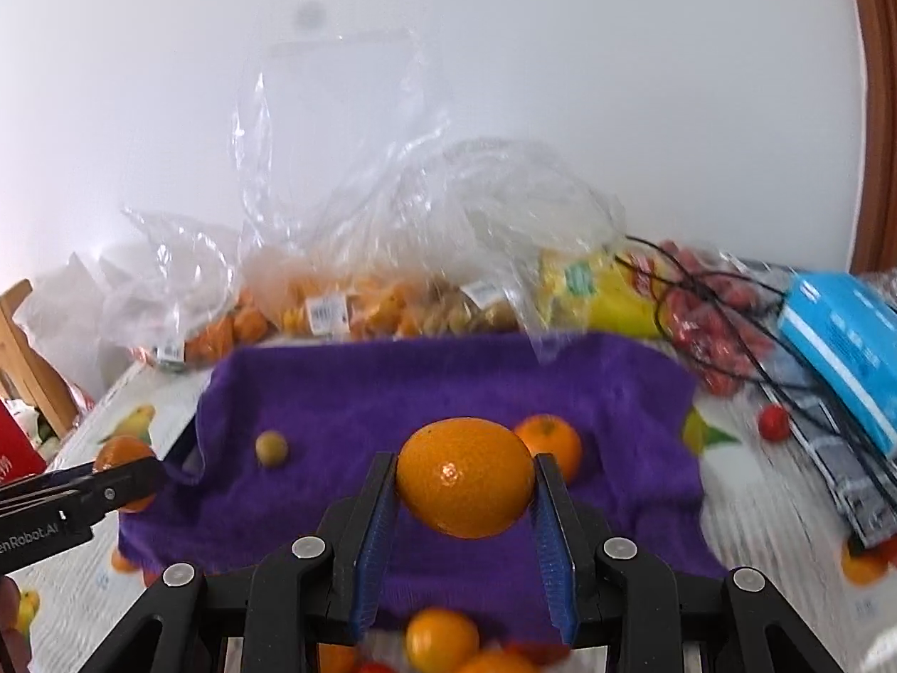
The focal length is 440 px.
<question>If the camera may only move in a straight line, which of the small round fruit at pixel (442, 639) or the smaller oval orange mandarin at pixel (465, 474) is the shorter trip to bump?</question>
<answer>the smaller oval orange mandarin</answer>
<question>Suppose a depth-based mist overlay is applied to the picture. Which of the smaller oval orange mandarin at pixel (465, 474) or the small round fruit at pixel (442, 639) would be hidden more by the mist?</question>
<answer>the small round fruit</answer>
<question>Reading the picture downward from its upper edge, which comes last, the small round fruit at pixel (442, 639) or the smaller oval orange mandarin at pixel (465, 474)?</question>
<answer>the small round fruit</answer>
